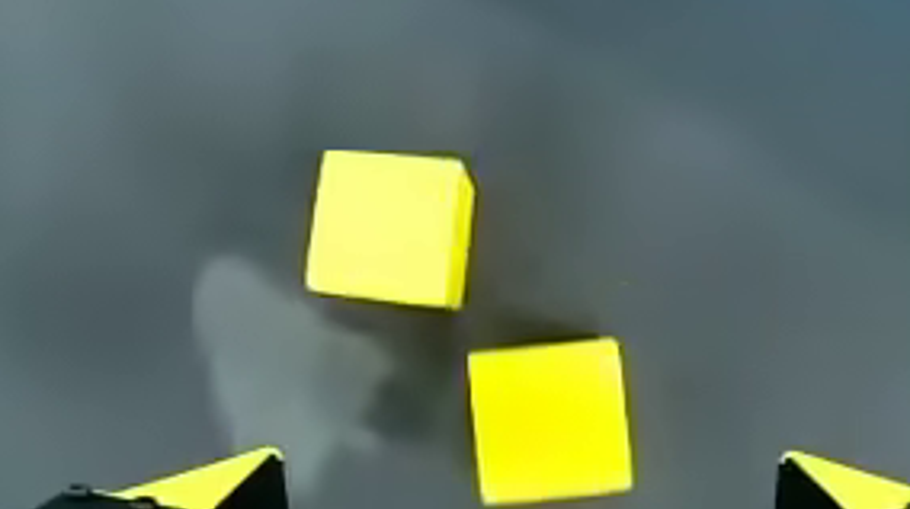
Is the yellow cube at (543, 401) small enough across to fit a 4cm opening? Yes.
